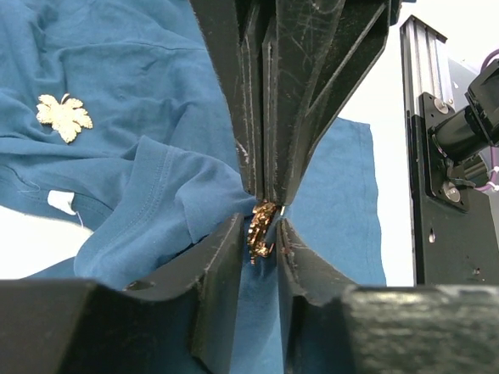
If depth keying removed only the more distant of the gold-orange brooch @ (261, 228) and the pale leaf-shaped logo @ (64, 116), would the pale leaf-shaped logo @ (64, 116) stay in the picture?
Answer: No.
Facing the same way as the lens, would the pale leaf-shaped logo @ (64, 116) be off to your left or right?
Answer: Left.
In a top-to-bottom list of what's in the photo, would the pale leaf-shaped logo @ (64, 116) be placed after the gold-orange brooch @ (261, 228)?
Answer: No.
If the camera may only move in a straight line, which of the gold-orange brooch @ (261, 228) or the pale leaf-shaped logo @ (64, 116) is the longer trip to bump?
Answer: The pale leaf-shaped logo.
Which side of the gold-orange brooch @ (261, 228) is the inner side, facing the pale leaf-shaped logo @ (64, 116), in the image, right or left?
Answer: Left.
